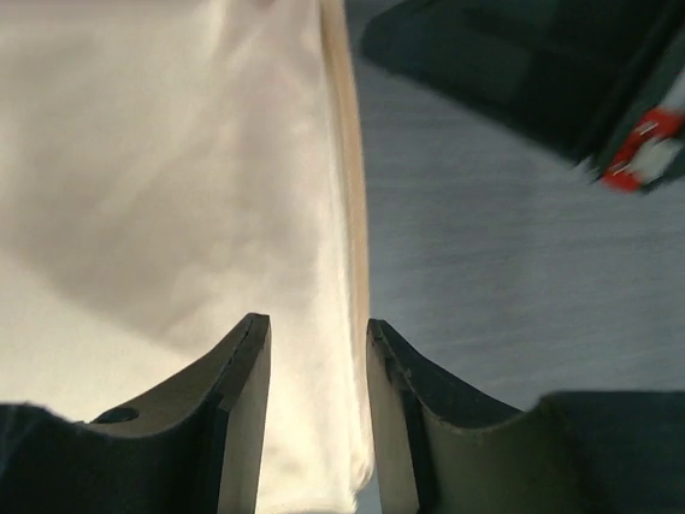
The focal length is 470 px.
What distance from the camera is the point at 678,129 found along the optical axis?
0.110 metres

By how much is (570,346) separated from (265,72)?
0.788 feet

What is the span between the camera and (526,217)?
0.863 feet

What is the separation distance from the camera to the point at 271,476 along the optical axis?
9.27 inches

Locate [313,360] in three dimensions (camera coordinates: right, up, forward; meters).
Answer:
(-0.014, -0.051, 0.232)

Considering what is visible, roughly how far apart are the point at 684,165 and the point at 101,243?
0.631 feet

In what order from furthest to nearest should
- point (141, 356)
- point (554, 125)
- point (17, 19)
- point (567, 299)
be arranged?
point (567, 299)
point (141, 356)
point (17, 19)
point (554, 125)

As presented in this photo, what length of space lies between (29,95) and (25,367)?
0.106 metres

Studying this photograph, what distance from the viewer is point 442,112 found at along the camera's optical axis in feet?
0.760

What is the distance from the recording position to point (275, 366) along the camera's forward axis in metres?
0.224

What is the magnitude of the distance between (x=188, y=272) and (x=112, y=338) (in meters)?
0.042

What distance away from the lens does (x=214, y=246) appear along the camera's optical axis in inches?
8.01

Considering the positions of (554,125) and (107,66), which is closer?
(554,125)

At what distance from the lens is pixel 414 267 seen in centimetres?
24.3

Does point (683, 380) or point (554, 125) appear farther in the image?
point (683, 380)

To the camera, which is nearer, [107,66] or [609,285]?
[107,66]

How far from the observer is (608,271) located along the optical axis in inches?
11.63

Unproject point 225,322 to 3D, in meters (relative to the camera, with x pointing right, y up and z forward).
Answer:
(-0.053, -0.030, 0.212)

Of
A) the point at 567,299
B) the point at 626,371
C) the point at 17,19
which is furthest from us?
the point at 626,371

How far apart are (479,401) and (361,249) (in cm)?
15.1

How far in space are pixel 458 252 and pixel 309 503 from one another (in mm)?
155

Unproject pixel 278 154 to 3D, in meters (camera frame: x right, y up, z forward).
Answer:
(-0.028, 0.044, 0.206)

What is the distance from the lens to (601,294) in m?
0.297
